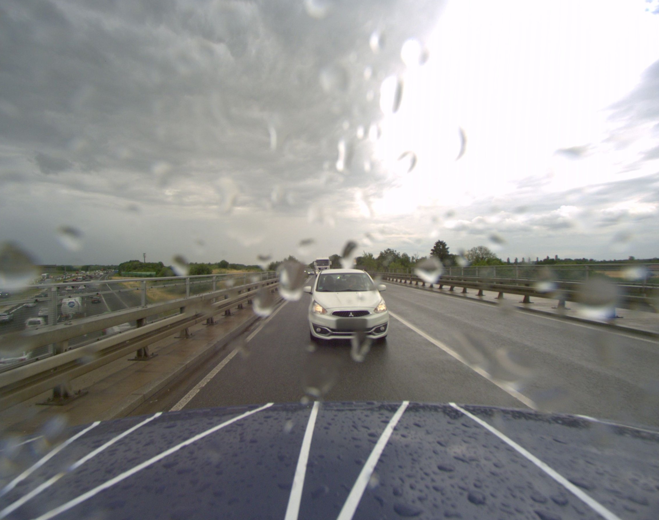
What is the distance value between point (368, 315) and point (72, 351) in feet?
14.5

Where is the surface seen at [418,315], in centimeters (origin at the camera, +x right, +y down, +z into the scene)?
(290, 183, 871)

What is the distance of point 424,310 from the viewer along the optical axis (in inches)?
378

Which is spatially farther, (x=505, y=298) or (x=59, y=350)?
(x=505, y=298)

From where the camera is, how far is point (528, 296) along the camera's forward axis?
9181 millimetres

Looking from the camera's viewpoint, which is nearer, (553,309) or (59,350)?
(59,350)

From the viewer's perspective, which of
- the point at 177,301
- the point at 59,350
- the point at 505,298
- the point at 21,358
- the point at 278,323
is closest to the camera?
the point at 21,358

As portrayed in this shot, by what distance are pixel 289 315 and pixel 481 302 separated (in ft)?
25.9

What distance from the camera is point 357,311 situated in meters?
5.31

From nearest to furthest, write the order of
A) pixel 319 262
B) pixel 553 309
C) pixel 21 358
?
pixel 21 358
pixel 553 309
pixel 319 262

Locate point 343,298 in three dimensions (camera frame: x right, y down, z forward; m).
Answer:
(0.31, 0.87, 5.97)

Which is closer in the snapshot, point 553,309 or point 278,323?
point 278,323

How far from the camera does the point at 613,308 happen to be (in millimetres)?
6547

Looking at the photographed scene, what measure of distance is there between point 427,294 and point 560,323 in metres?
7.73

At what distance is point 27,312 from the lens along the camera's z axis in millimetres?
3346

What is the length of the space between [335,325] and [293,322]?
10.4ft

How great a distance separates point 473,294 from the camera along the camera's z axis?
13.7 metres

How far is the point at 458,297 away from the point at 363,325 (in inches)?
364

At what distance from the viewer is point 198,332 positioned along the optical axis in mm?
6396

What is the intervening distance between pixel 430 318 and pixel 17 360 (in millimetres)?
8600

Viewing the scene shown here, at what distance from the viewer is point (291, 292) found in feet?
59.9

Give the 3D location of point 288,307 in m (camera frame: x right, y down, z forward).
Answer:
(-1.74, 2.00, 10.82)

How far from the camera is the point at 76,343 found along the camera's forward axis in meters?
2.92
